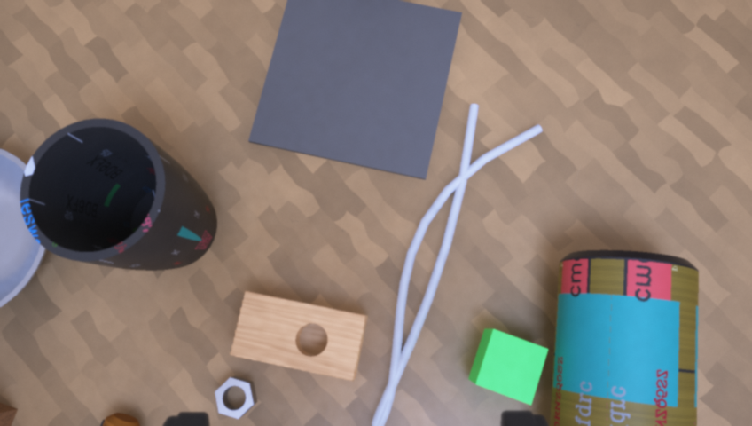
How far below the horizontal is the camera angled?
79°

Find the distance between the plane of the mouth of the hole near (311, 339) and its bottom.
1.4 centimetres

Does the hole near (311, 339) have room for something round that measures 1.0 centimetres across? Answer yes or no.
yes

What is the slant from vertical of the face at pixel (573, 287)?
23°

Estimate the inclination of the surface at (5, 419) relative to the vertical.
0°

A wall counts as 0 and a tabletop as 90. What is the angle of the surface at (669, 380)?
75°

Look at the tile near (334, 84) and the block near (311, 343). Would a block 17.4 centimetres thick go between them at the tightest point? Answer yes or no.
no

